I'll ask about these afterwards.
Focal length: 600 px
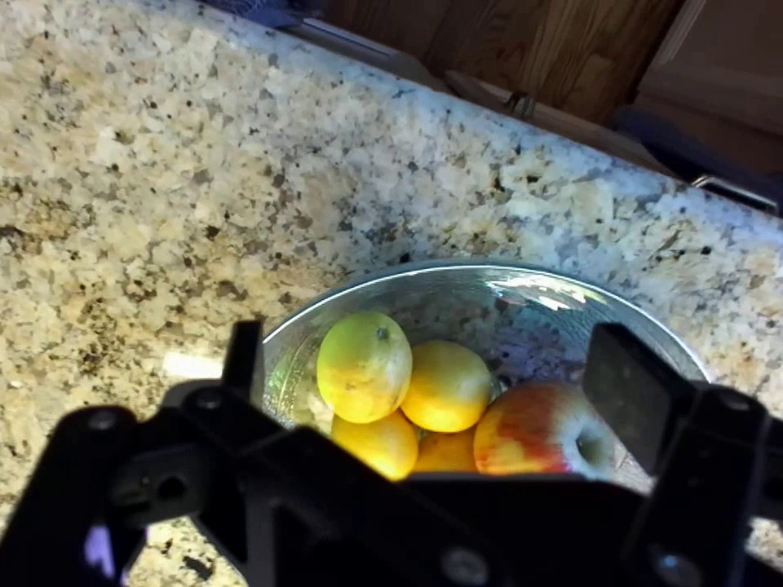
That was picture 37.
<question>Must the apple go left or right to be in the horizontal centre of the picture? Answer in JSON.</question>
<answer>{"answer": "left"}</answer>
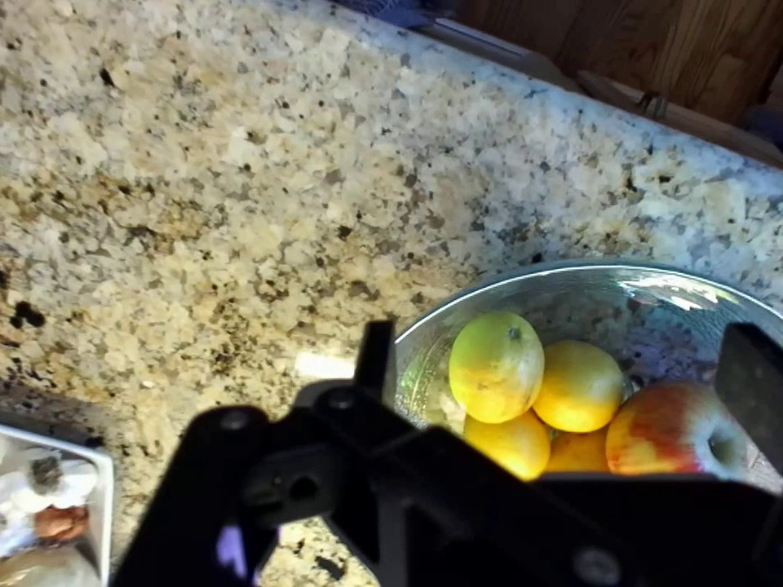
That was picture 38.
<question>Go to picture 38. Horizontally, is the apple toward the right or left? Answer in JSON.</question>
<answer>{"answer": "right"}</answer>
